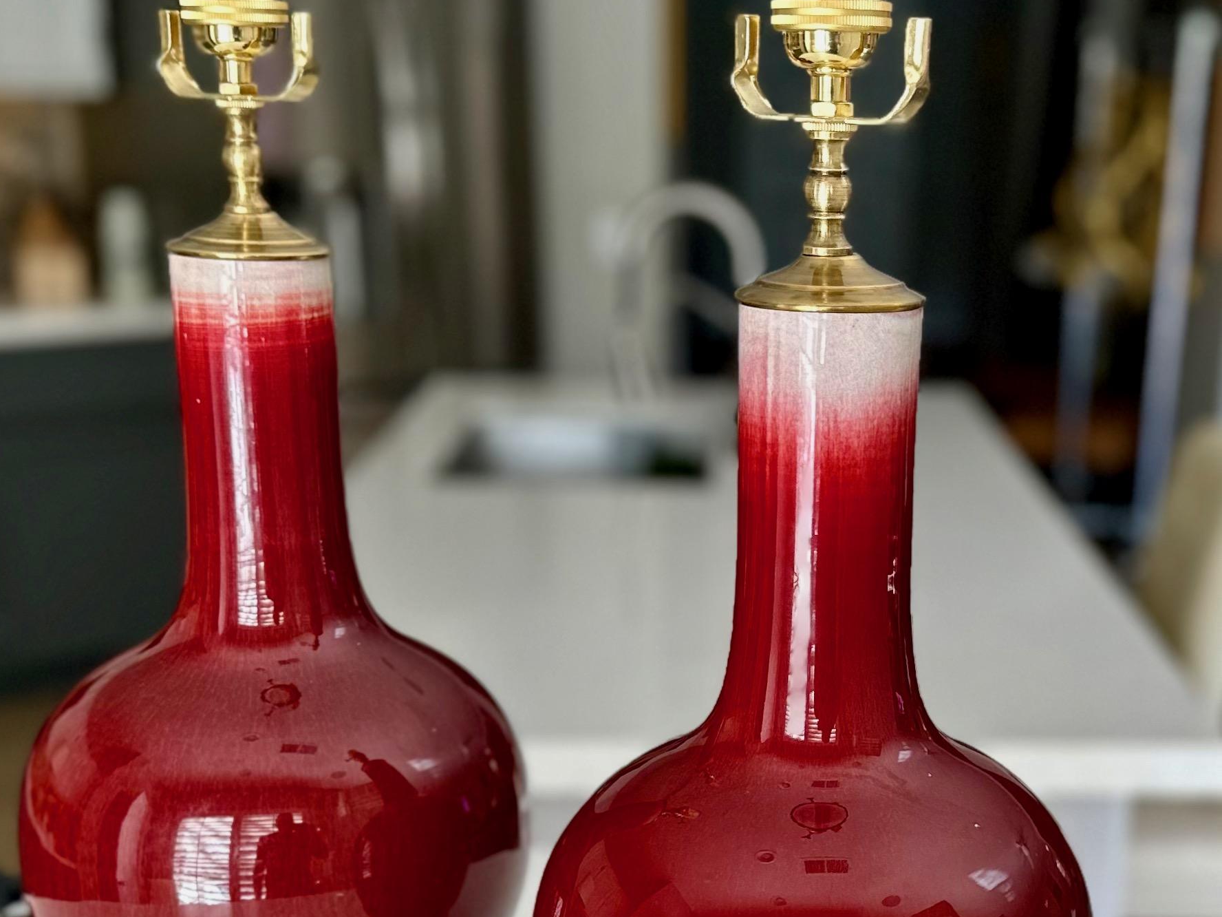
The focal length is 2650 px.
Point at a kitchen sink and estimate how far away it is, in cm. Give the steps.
Pixel: (576, 451)
Endpoints: (457, 447), (709, 454)
Span in pixels = sqrt((709 - 457)^2 + (454 - 447)^2) = 252 px
True span: about 38.0 cm
Distance = focal length * true span / span in pixels = 2650 * 38.0 / 252 = 399.6 cm
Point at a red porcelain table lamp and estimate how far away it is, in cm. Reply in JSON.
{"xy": [817, 842], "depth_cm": 89.8}
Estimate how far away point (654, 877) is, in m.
0.910
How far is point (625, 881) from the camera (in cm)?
91.8
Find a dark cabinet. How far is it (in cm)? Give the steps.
Pixel: (62, 504)
Endpoints: (44, 676), (79, 349)
Span in pixels = sqrt((79 - 44)^2 + (676 - 349)^2) = 329 px
True span: about 61.8 cm
Distance = focal length * true span / span in pixels = 2650 * 61.8 / 329 = 497.8 cm
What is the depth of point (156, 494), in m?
5.145
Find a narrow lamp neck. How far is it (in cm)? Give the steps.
Pixel: (823, 532)
Endpoints: (817, 746), (831, 314)
Span in pixels = sqrt((831 - 817)^2 + (746 - 314)^2) = 432 px
True span: about 14.9 cm
Distance = focal length * true span / span in pixels = 2650 * 14.9 / 432 = 91.4 cm
